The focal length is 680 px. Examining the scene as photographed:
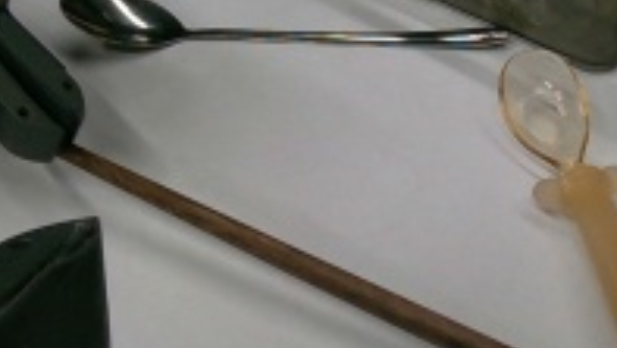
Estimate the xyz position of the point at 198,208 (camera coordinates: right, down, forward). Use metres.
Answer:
(-0.032, 0.011, 0.207)

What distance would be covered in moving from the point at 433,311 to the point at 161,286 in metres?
0.08

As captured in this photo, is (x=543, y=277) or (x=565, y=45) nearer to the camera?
(x=543, y=277)

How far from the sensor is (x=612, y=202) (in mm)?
181

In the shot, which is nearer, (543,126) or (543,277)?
(543,277)

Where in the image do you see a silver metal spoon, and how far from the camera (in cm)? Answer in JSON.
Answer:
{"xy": [120, 17], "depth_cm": 28.9}

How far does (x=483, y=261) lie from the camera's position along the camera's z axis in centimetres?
18.5

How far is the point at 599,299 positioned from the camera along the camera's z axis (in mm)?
171

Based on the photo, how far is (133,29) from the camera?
0.29m

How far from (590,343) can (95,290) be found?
0.413 feet

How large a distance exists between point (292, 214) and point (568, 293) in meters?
0.08

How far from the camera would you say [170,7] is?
0.31 metres

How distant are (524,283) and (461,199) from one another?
3.5 centimetres

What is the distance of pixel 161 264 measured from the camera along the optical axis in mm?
203

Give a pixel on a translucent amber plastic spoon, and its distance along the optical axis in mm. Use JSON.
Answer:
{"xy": [615, 242], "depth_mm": 169}

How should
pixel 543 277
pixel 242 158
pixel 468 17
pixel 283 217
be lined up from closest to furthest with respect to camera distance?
1. pixel 543 277
2. pixel 283 217
3. pixel 242 158
4. pixel 468 17

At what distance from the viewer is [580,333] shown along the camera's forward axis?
6.48 inches

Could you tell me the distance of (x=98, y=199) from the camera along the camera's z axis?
0.23 m

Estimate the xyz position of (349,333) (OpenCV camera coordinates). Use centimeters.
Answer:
(1.1, 4.1, 17.5)
